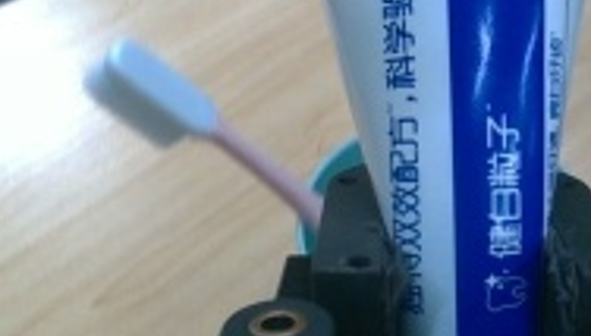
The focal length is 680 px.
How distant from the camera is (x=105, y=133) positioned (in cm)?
36.6

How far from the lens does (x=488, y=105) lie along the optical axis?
0.261ft

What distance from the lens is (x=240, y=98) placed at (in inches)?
14.83

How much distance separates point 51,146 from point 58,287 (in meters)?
0.084

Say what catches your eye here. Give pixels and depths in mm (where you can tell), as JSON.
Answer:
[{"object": "toothpaste tube", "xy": [482, 124], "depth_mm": 80}, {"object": "cup", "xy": [331, 171]}]

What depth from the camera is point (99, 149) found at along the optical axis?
1.182ft

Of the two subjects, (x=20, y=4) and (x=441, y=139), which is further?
(x=20, y=4)

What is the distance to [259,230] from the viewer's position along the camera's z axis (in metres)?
0.319

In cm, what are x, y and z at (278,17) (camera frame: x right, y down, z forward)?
(-0.8, -8.8, 41.9)

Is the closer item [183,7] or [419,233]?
[419,233]

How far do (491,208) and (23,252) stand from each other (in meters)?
0.282

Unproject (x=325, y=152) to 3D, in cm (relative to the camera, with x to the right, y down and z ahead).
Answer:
(1.6, -0.8, 34.7)

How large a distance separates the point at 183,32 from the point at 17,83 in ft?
0.299

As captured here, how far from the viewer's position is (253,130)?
360mm

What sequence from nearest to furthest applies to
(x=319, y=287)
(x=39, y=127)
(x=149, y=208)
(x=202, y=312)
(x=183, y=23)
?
(x=319, y=287) → (x=202, y=312) → (x=149, y=208) → (x=39, y=127) → (x=183, y=23)

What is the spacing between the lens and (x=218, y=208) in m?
0.330

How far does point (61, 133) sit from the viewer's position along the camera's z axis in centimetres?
36.8
